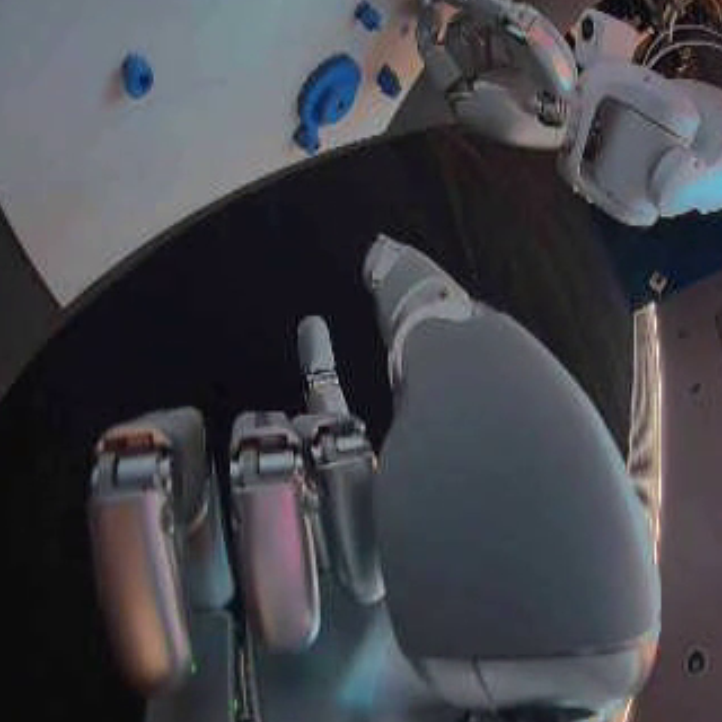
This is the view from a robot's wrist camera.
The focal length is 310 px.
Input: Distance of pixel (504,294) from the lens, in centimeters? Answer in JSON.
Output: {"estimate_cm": 99.7}
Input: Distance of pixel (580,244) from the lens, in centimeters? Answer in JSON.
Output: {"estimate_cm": 159.7}
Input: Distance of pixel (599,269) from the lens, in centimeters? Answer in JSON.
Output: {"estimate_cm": 169.4}
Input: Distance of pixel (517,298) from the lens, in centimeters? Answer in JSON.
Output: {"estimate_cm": 103.9}
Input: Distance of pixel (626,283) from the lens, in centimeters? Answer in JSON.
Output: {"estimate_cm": 188.9}
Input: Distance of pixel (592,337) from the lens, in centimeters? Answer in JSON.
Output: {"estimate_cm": 134.0}
